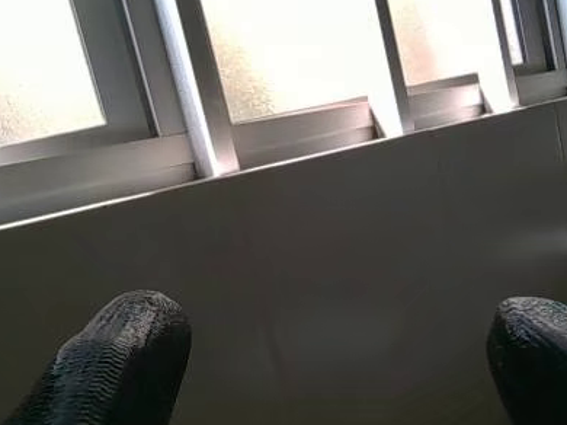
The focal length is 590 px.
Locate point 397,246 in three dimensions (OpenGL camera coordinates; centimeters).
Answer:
(8.4, -2.5, -43.2)

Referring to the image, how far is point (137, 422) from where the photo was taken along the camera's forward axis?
0.07 metres

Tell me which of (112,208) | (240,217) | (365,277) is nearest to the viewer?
(112,208)

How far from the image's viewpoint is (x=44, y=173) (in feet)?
1.23

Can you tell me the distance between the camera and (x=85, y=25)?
1.399 feet

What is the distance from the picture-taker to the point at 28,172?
0.37 meters

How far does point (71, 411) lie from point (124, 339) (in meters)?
0.01

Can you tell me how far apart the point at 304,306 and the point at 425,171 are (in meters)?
0.15

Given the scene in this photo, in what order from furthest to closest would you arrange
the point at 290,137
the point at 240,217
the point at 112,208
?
the point at 290,137, the point at 240,217, the point at 112,208

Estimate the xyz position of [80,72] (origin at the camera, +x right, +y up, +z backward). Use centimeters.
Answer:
(-14.3, 9.9, -43.1)

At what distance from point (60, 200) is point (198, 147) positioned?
0.336 feet

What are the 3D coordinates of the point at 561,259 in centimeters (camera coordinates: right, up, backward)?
(27.0, -4.6, -56.4)

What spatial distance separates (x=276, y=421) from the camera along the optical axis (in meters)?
0.36

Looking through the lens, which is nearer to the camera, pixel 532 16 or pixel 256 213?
pixel 256 213

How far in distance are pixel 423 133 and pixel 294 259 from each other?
16.1 cm

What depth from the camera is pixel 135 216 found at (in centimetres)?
31.9

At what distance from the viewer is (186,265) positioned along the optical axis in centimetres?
33.3

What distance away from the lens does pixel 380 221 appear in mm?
424

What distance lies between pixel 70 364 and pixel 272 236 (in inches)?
11.78

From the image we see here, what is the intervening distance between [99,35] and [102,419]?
1.338 ft

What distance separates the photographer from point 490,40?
2.073ft

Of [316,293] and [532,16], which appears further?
[532,16]

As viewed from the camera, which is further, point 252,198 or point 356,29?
point 356,29
